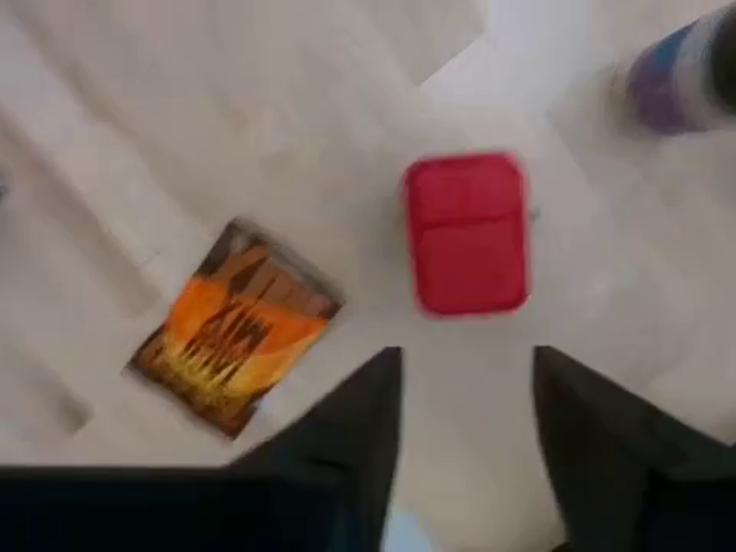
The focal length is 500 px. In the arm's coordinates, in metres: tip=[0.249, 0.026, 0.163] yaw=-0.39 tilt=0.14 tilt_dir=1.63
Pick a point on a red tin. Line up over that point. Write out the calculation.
Red tin: at (466, 235)
Where the gripper would land: (461, 270)
Gap right in the picture ≈ 0.002 m
Gap up in the picture ≈ 0.015 m
Picture right, in the arm's axes = (cos(yaw), sin(yaw)) = (cos(-0.39), sin(-0.39)) = (0.925, -0.380)
Picture up, in the arm's axes = (-sin(yaw), cos(yaw)) = (0.380, 0.925)
Move = gap right · picture right + gap up · picture up = 0.002 · (0.925, -0.380) + 0.015 · (0.380, 0.925) = (0.008, 0.013) m
Goal = tip + move = (0.249, 0.026) + (0.008, 0.013) = (0.257, 0.039) m
Length of the move = √(0.008² + 0.013²) = 0.015 m
Lined up to begin with (within 0.02 m)? 0.015 < 0.02, so yes
